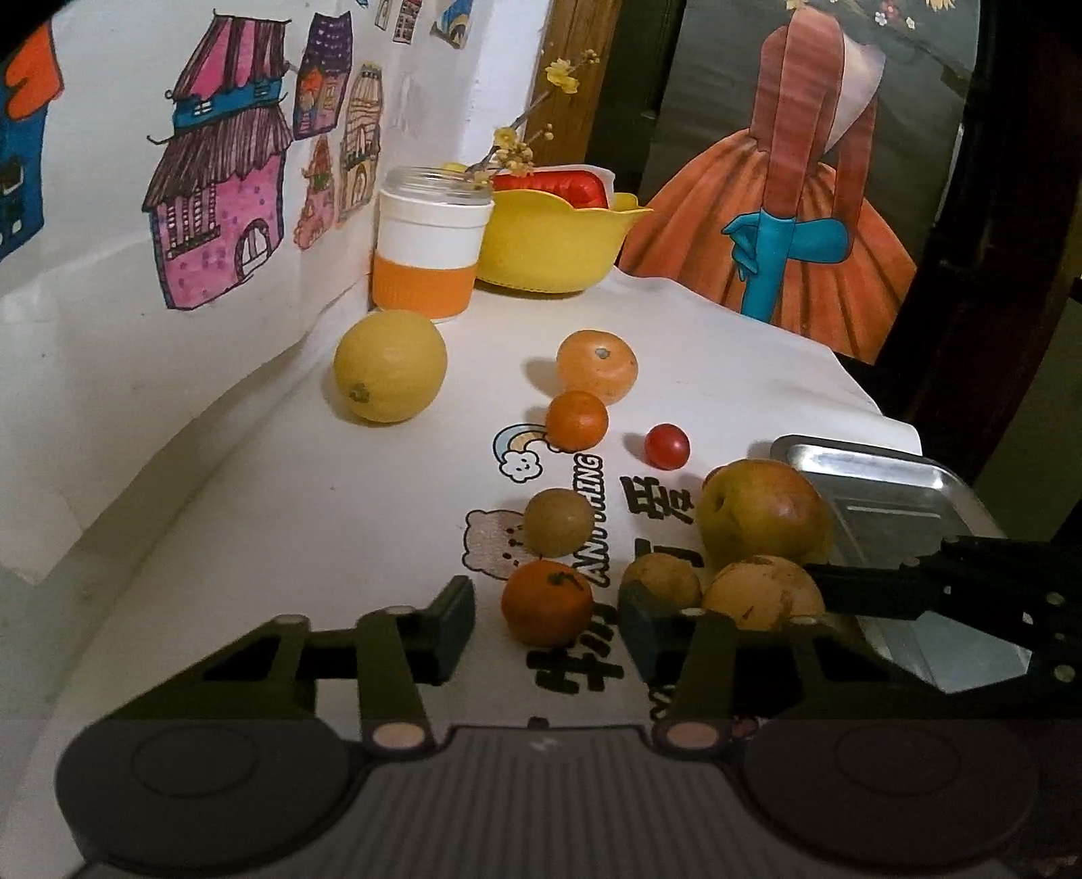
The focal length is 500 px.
Q1. False or true: from the camera, it is false that the cherry tomato at column 667, row 449 is left of the lemon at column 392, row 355?
[A] false
[B] true
A1. B

Q2. Approaching the cherry tomato at column 667, row 449 to sweep it over to the lemon: come at it from the right or left, in camera terms?
[A] left
[B] right
A2. B

Q3. If a claw at its widest opening fit the lemon with no room to spare, could it pick up the cherry tomato at column 667, row 449?
[A] yes
[B] no
A3. A

Q4. Which one is the better candidate to cover up the other by being placed over it, the cherry tomato at column 667, row 449 or the lemon?
[A] the cherry tomato
[B] the lemon
A4. B

